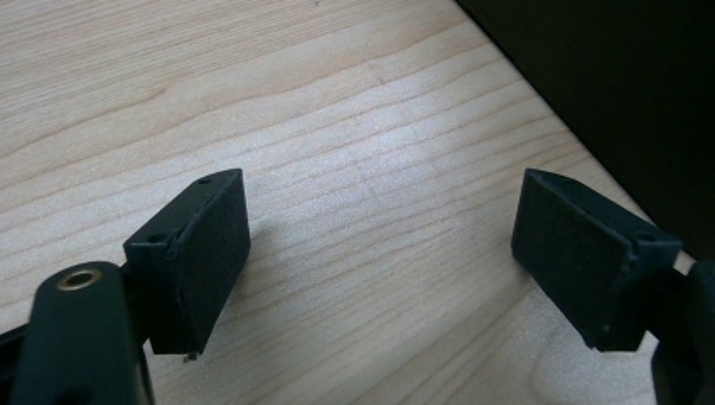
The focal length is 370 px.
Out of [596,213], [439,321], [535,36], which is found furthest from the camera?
[535,36]

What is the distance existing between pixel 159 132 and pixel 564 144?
0.424 feet

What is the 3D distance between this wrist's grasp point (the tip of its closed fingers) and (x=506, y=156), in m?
0.040

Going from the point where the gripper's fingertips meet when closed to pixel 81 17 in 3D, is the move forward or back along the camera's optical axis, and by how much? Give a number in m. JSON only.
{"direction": "forward", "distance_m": 0.027}

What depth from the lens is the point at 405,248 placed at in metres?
0.101

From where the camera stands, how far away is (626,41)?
0.296ft

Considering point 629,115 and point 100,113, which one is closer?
point 629,115

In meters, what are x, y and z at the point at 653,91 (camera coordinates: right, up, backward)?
(0.073, 0.027, -0.089)

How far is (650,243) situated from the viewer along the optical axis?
0.199 ft

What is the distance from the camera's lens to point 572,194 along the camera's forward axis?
0.251ft

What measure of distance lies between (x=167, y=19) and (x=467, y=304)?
0.146 metres

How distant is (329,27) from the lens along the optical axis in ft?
0.448

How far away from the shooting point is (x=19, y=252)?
3.93 inches

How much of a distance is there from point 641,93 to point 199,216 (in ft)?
0.358

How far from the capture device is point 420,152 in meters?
0.114

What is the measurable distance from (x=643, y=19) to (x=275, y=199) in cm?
10.2

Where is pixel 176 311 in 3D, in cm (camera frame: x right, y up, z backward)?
(-3.2, -1.9, -6.5)

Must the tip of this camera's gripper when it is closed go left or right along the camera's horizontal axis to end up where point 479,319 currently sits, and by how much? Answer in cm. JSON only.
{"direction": "right", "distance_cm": 2.1}

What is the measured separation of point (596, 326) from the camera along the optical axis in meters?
0.070

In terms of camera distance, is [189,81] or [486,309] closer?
[486,309]

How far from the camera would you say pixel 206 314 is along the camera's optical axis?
0.072m

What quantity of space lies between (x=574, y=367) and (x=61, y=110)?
0.169 m

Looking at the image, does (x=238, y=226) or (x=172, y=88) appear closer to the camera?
(x=238, y=226)

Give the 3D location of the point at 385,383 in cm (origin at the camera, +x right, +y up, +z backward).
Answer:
(0.7, -4.3, -8.7)

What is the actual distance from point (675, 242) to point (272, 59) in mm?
123

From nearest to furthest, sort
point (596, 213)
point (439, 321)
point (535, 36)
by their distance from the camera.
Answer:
1. point (596, 213)
2. point (439, 321)
3. point (535, 36)

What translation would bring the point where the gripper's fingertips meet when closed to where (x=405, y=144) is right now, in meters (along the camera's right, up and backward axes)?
(0.005, 0.020, -0.004)
